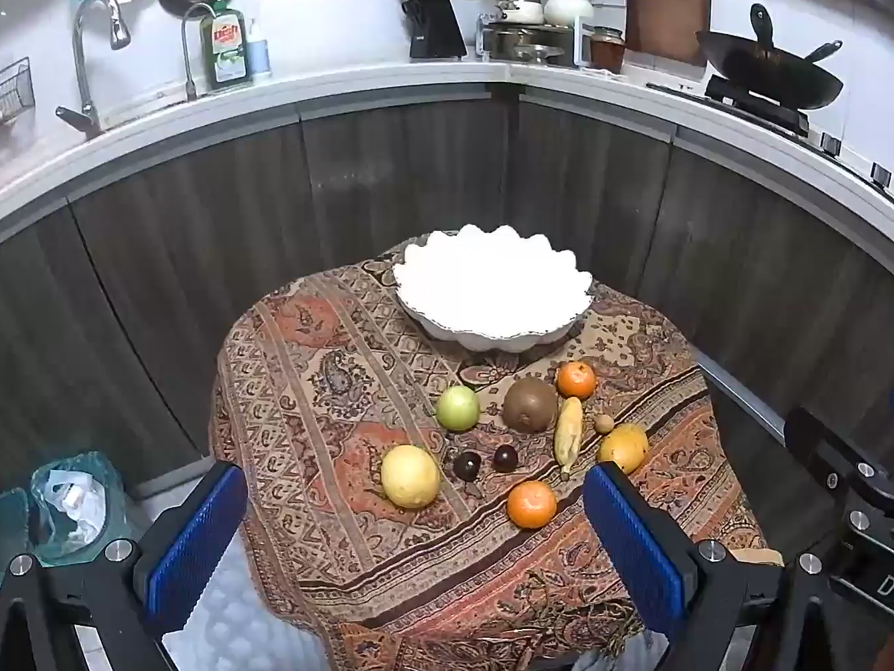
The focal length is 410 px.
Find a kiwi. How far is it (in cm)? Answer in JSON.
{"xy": [528, 411], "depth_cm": 41.4}
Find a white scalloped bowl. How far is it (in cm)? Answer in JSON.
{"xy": [480, 290], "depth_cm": 63.5}
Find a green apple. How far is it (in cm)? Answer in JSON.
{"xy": [458, 405], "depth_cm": 42.8}
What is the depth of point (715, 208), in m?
0.463
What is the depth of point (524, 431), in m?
0.429
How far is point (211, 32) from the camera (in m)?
0.684
